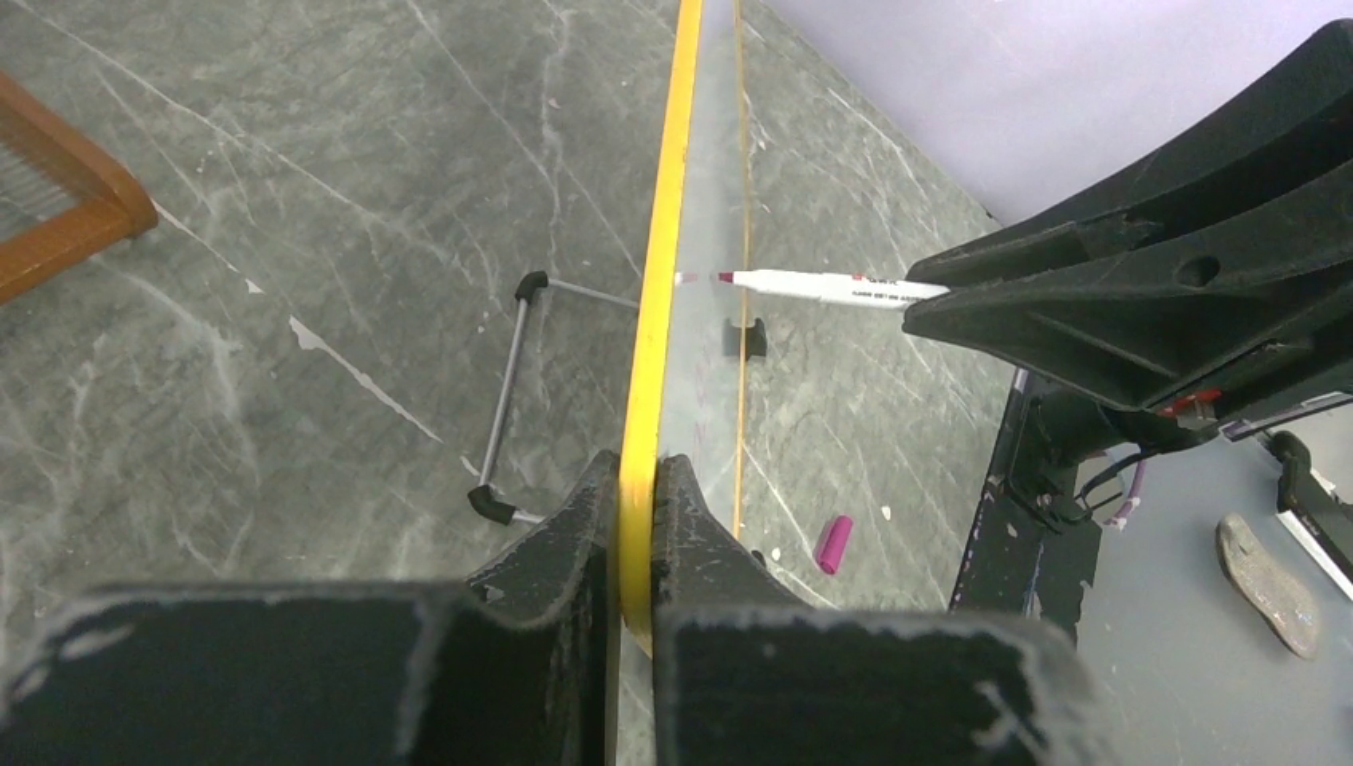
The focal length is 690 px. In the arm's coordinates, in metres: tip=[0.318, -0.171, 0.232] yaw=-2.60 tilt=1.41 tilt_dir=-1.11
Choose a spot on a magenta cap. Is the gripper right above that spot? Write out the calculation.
Magenta cap: at (838, 530)
Spot straight below the gripper: (646, 468)
Gap right in the picture ≈ 0.239 m
Gap up in the picture ≈ 0.083 m (measured parallel to the ground, though from here the point appears below the landing spot)
Picture right, in the arm's axes = (cos(yaw), sin(yaw)) = (cos(-2.60), sin(-2.60)) = (-0.857, -0.516)
Picture up, in the arm's axes = (-sin(yaw), cos(yaw)) = (0.516, -0.857)
Move = gap right × picture right + gap up × picture up = 0.239 × (-0.857, -0.516) + 0.083 × (0.516, -0.857) = (-0.162, -0.194) m
Goal = tip + move = (0.318, -0.171) + (-0.162, -0.194) = (0.156, -0.365) m
Distance to move = √((-0.162)² + (-0.194)²) = 0.253 m
Lined up (within 0.02 m)? 0.253 ≥ 0.02, so no
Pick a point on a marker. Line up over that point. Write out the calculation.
Marker: at (828, 288)
Spot straight below the gripper: (646, 468)
Gap right in the picture ≈ 0.069 m
Gap up in the picture ≈ 0.081 m
Picture right, in the arm's axes = (cos(yaw), sin(yaw)) = (cos(-2.60), sin(-2.60)) = (-0.857, -0.516)
Picture up, in the arm's axes = (-sin(yaw), cos(yaw)) = (0.516, -0.857)
Move = gap right × picture right + gap up × picture up = 0.069 × (-0.857, -0.516) + 0.081 × (0.516, -0.857) = (-0.017, -0.105) m
Goal = tip + move = (0.318, -0.171) + (-0.017, -0.105) = (0.301, -0.276) m
Distance to move = √((-0.017)² + (-0.105)²) = 0.106 m
Lined up to begin with (within 0.02 m)? 0.106 ≥ 0.02, so no
